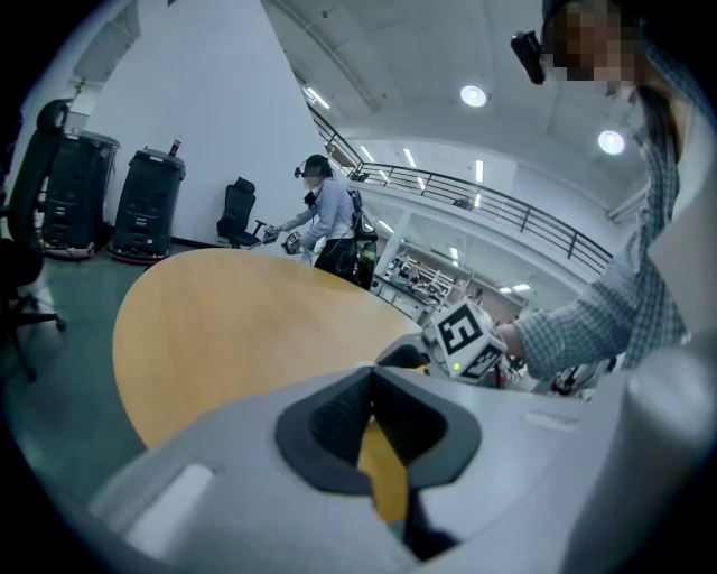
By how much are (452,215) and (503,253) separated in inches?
59.82

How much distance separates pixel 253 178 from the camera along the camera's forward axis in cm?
177.0

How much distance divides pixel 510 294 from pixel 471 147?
4.179 metres

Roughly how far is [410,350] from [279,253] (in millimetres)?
2893

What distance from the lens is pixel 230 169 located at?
1.478 metres

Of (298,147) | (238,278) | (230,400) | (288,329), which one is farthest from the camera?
(298,147)

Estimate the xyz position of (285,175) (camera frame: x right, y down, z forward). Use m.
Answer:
(-1.102, -1.588, 2.077)

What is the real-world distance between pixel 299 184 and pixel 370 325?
8.730ft

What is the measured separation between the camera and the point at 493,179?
152.41 inches

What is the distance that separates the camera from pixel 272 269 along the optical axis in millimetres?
606

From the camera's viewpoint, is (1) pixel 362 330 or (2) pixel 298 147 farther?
(2) pixel 298 147

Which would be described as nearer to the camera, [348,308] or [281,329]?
[281,329]

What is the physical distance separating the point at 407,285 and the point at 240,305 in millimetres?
1804

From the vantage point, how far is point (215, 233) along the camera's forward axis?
5.564 ft

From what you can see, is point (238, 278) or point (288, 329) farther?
point (238, 278)

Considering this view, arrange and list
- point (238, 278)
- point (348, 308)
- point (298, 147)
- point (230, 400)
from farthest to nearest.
1. point (298, 147)
2. point (348, 308)
3. point (238, 278)
4. point (230, 400)

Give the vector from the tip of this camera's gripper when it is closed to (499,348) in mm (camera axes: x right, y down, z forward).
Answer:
(156, 22, 52)

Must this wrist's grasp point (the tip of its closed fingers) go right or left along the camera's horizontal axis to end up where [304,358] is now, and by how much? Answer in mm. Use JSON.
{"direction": "left", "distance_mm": 111}

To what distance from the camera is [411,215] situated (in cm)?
368.1

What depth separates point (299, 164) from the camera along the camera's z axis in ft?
7.011

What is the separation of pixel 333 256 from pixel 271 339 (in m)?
0.943

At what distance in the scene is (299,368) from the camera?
0.256 meters

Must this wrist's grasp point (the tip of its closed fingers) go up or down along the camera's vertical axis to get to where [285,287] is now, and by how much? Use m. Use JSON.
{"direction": "up", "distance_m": 0.045}

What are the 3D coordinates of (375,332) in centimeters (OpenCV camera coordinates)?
(4.7, 15.2, 52.5)

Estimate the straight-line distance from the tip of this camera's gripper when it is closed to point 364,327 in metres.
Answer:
0.415

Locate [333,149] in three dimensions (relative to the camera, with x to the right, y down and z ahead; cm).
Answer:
(-71.3, -346.0, 361.2)

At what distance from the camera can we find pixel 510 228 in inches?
92.72
